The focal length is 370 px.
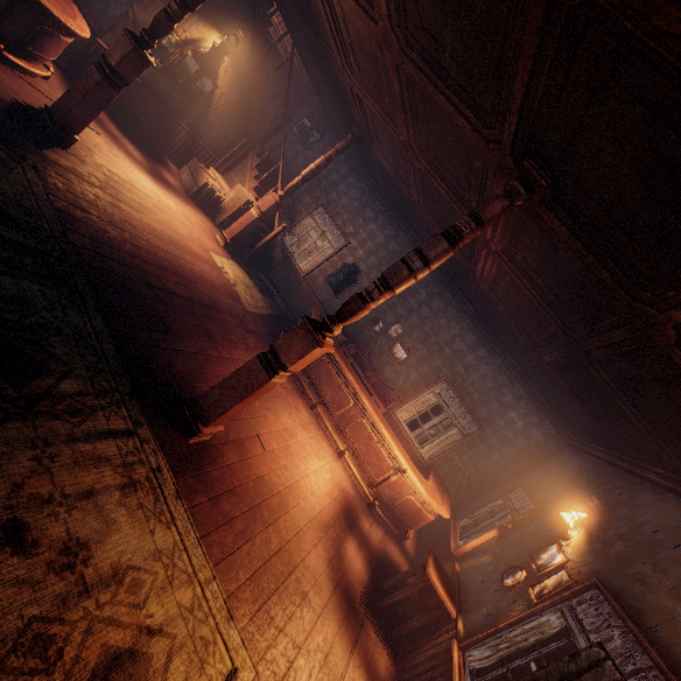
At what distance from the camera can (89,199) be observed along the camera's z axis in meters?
4.69

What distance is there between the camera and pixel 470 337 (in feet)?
30.5

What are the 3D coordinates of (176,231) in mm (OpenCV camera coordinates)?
(-2954, -1960, 6651)

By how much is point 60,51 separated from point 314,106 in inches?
285

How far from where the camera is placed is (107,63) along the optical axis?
4.61m

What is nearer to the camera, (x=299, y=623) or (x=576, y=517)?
(x=299, y=623)

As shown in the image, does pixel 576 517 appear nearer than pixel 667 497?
No

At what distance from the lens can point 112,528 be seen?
240cm

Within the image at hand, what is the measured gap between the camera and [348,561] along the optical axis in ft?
15.9

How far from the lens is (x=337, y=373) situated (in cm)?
714

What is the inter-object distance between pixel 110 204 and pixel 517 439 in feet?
29.9

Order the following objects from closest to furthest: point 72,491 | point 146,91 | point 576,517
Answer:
point 72,491 < point 576,517 < point 146,91

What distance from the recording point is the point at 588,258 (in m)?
3.32

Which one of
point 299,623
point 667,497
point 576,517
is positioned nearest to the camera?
point 299,623

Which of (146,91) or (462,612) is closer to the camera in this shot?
(462,612)

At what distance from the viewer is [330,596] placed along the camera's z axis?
4.06 meters

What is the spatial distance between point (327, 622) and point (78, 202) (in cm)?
548

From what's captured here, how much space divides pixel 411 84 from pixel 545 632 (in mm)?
5814

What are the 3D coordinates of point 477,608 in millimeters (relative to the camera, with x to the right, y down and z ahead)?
(1668, 3270, 4588)

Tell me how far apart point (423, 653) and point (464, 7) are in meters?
6.17

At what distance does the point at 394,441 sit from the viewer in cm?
696

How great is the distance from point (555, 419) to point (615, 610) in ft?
19.1

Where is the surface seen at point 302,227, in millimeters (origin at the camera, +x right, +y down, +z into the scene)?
(-1121, -3288, 10894)
